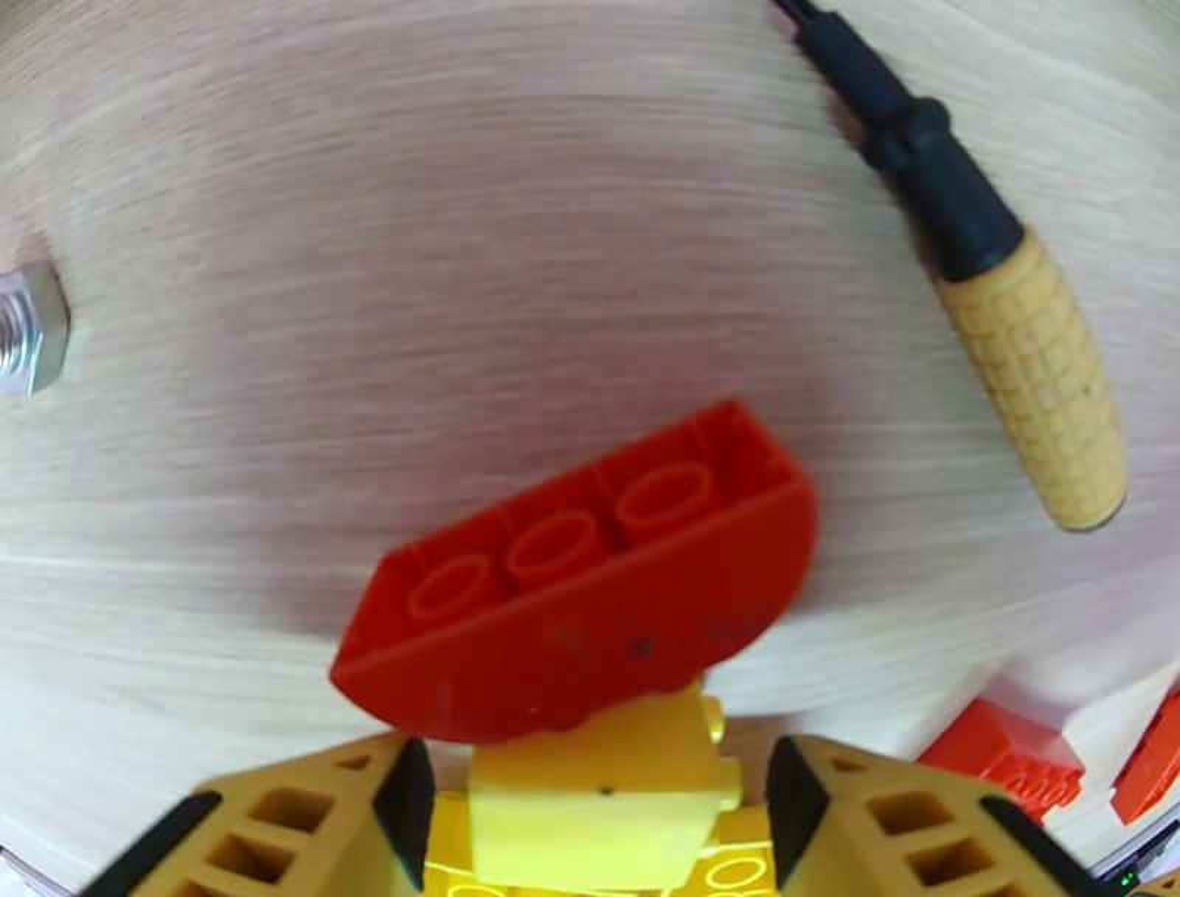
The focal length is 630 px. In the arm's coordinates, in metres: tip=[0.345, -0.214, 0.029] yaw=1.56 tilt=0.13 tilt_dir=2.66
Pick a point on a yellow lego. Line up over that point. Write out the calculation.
Yellow lego: pixel (608, 804)
Where the gripper would land: (609, 765)
Error right in the image ≈ -0.001 m
Error up in the image ≈ 0.002 m
Image right, in the arm's axes = (cos(yaw), sin(yaw)) = (cos(1.56), sin(1.56)) = (0.011, 1.000)
Image up, in the arm's axes = (-sin(yaw), cos(yaw)) = (-1.000, 0.011)
Move = error right × image right + error up × image up = -0.001 × (0.011, 1.000) + 0.002 × (-1.000, 0.011) = (-0.002, -0.001) m
New position = tip + move = (0.345, -0.214) + (-0.002, -0.001) = (0.343, -0.215) m
Length of the move = √((-0.002)² + (-0.001)²) = 0.002 m
Lined up before the move (within 0.02 m)? 0.002 < 0.02, so yes
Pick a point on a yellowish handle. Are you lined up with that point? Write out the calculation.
Yellowish handle: pixel (1018, 316)
Where the gripper would land: (609, 765)
Error right in the image ≈ 0.057 m
Error up in the image ≈ 0.073 m
Image right, in the arm's axes = (cos(yaw), sin(yaw)) = (cos(1.56), sin(1.56)) = (0.011, 1.000)
Image up, in the arm's axes = (-sin(yaw), cos(yaw)) = (-1.000, 0.011)
Move = error right × image right + error up × image up = 0.057 × (0.011, 1.000) + 0.073 × (-1.000, 0.011) = (-0.072, 0.058) m
New position = tip + move = (0.345, -0.214) + (-0.072, 0.058) = (0.273, -0.156) m
Length of the move = √((-0.072)² + 0.058²) = 0.092 m
Lined up (within 0.02 m)? 0.092 ≥ 0.02, so no
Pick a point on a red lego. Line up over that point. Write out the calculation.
Red lego: pixel (592, 593)
Where the gripper would land: (609, 765)
Error right in the image ≈ -0.003 m
Error up in the image ≈ 0.040 m
Image right, in the arm's axes = (cos(yaw), sin(yaw)) = (cos(1.56), sin(1.56)) = (0.011, 1.000)
Image up, in the arm's axes = (-sin(yaw), cos(yaw)) = (-1.000, 0.011)
Move = error right × image right + error up × image up = -0.003 × (0.011, 1.000) + 0.040 × (-1.000, 0.011) = (-0.040, -0.003) m
New position = tip + move = (0.345, -0.214) + (-0.040, -0.003) = (0.305, -0.217) m
Length of the move = √((-0.040)² + (-0.003)²) = 0.040 m
Lined up before the move (within 0.02 m)? 0.040 ≥ 0.02, so no
